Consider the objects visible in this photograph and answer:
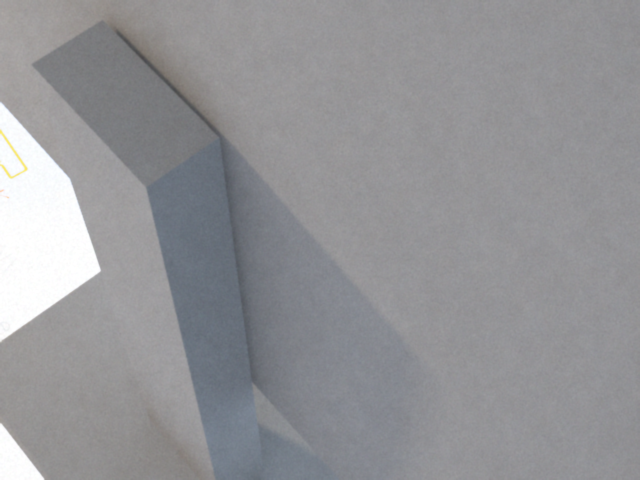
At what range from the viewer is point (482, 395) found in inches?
11.84

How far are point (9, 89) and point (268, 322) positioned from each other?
0.184 metres

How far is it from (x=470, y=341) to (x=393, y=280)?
0.027m

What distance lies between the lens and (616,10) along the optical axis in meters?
0.173

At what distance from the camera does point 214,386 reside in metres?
0.460

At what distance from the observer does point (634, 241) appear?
205mm

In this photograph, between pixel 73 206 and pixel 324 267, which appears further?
pixel 73 206

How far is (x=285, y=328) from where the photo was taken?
405mm

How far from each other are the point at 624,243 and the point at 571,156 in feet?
0.058

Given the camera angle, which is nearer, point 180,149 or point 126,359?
point 180,149

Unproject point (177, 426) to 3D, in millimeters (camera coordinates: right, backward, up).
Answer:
(-61, -530, -80)

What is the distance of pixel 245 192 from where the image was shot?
354 millimetres

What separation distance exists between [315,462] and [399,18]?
0.379 meters

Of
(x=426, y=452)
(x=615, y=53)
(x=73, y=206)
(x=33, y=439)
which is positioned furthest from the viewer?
(x=73, y=206)

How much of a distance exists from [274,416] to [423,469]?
21.7cm

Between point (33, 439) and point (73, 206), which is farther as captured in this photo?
point (73, 206)

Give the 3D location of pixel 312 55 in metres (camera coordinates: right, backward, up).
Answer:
(-0.002, -0.262, 0.039)

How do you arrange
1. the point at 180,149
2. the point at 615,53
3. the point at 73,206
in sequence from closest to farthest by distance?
1. the point at 615,53
2. the point at 180,149
3. the point at 73,206

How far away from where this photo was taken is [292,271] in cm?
36.3

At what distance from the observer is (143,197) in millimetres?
339

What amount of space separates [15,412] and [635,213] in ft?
1.454

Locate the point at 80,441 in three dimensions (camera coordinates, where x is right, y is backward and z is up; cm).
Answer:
(-11.3, -58.0, -9.5)

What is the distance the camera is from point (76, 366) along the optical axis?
599mm
